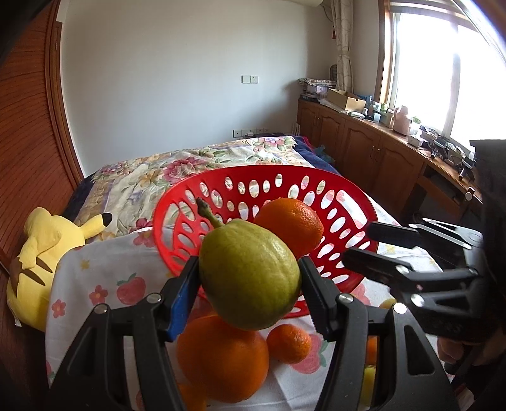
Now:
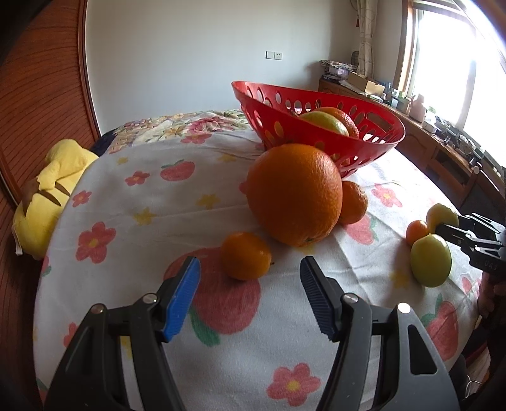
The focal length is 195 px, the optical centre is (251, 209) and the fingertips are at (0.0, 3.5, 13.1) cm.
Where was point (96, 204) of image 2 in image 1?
[71, 320]
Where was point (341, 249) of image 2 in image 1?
[279, 384]
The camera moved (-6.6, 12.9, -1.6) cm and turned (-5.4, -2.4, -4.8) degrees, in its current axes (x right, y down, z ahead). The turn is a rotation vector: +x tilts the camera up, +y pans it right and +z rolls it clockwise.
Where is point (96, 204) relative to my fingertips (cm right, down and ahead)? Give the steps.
Same point in image 1: (71, 320)
Lens distortion: too large to triangulate
Depth by eye ≈ 18.8 cm
Right of the camera ≈ -19.5 cm
Down from the camera ≈ -0.6 cm
Offset = (right, down, depth) − fingertips = (-19.5, -0.6, 18.8) − (0.0, 3.5, 13.1) = (-19.5, -4.1, 5.7) cm
Would closing now pinch that exact spot? no
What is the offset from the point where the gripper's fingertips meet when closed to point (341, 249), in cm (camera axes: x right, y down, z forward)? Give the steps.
Same point in image 1: (279, 384)
Lens distortion: too large to triangulate
Depth by eye ≈ 16.9 cm
Right of the camera ≈ 8.6 cm
Down from the camera ≈ 3.8 cm
Offset = (right, down, depth) − fingertips = (8.6, 3.8, 16.9) − (0.0, 3.5, 13.1) = (8.6, 0.3, 3.8) cm
Would closing now pinch that exact spot? no
